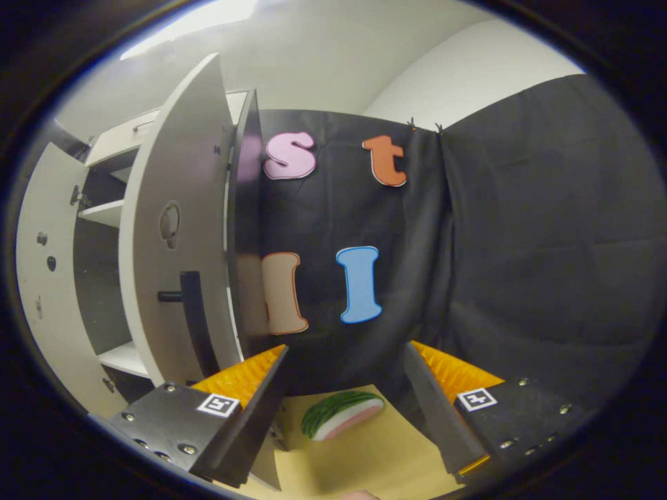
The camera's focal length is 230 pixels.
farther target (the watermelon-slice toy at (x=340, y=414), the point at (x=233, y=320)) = the watermelon-slice toy at (x=340, y=414)
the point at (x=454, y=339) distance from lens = 80 cm
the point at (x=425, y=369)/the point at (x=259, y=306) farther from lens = the point at (x=259, y=306)
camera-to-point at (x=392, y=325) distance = 79 cm
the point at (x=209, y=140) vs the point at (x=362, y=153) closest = the point at (x=209, y=140)
